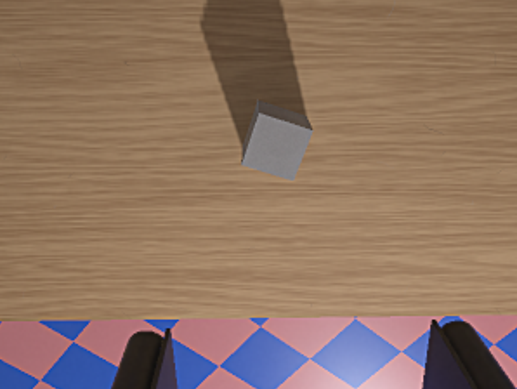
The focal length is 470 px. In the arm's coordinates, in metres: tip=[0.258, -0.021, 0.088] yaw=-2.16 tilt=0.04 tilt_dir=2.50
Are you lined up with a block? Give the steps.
Block: pixel (276, 141)
Going straight down, the gripper lands at: (274, 170)
Offset right in the image ≈ 0.000 m
Offset up in the image ≈ 0.022 m
Image right, in the arm's axes = (cos(yaw), sin(yaw)) = (cos(-2.16), sin(-2.16)) = (-0.556, -0.831)
Image up, in the arm's axes = (-sin(yaw), cos(yaw)) = (0.831, -0.556)
Move = offset right × image right + offset up × image up = 0.000 × (-0.556, -0.831) + 0.022 × (0.831, -0.556) = (0.018, -0.012) m
Goal = tip + move = (0.258, -0.021) + (0.018, -0.012) = (0.276, -0.033) m
Distance to move = √(0.018² + (-0.012)²) = 0.022 m
Lined up (within 0.02 m)? 0.022 ≥ 0.02, so no
